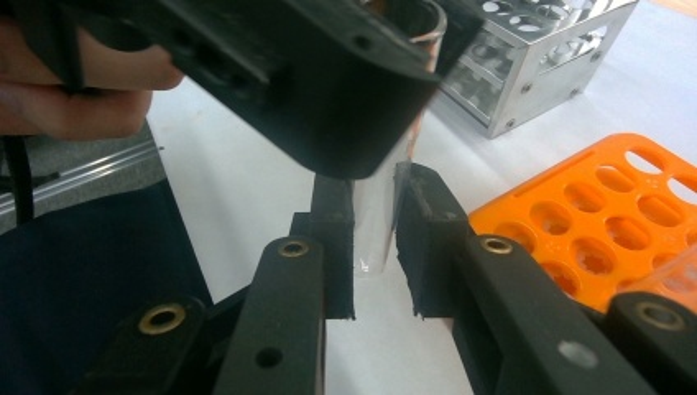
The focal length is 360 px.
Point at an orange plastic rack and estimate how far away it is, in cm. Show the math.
Pixel: (600, 216)
Edges: (564, 161), (634, 284)
Apparent size = sqrt((634 - 564)^2 + (284 - 161)^2) = 142 px
True size ≈ 6.4 cm
Depth = focal length * true size / apparent size = 360 * 6.4 / 142 = 16.2 cm
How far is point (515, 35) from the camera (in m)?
0.207
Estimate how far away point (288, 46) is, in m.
0.045
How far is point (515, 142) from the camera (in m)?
0.257
